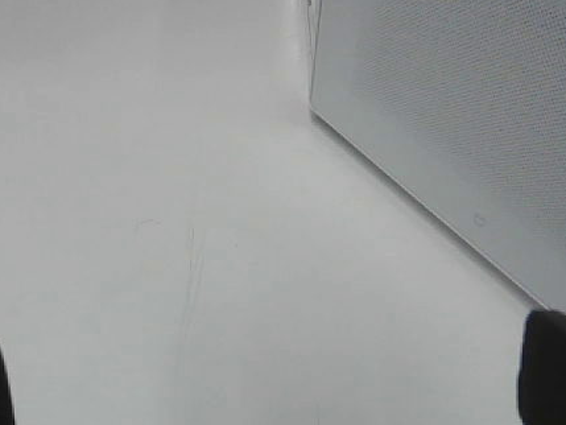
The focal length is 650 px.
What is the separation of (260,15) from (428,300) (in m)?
0.35

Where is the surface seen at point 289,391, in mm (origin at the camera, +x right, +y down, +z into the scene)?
(4, 104, 382)

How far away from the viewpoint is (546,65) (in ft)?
1.11

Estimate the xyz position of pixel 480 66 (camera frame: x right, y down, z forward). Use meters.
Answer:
(0.112, -0.083, 0.373)

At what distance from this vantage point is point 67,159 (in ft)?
1.64

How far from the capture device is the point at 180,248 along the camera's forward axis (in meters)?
0.45

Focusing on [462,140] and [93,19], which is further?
[93,19]

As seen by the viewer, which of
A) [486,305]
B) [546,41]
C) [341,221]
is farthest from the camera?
[341,221]

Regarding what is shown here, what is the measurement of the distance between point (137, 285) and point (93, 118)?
177mm

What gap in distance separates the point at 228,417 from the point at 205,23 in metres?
0.40

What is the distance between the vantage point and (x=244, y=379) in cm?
38.5

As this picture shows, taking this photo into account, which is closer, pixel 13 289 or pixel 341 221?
pixel 13 289

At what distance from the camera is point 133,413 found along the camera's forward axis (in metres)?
0.37

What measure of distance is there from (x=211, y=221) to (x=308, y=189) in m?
0.08

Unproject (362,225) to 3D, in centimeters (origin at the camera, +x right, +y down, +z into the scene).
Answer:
(5.7, 0.9, 46.9)

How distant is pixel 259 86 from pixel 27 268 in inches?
9.91

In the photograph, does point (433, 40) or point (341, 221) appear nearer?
point (433, 40)

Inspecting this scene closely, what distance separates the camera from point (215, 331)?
1.330 ft

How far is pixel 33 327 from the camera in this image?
40.1 centimetres

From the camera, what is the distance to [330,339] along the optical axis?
406 mm

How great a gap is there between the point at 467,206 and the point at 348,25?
148 millimetres

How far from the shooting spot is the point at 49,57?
585mm

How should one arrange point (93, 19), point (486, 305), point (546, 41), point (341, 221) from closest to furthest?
1. point (546, 41)
2. point (486, 305)
3. point (341, 221)
4. point (93, 19)
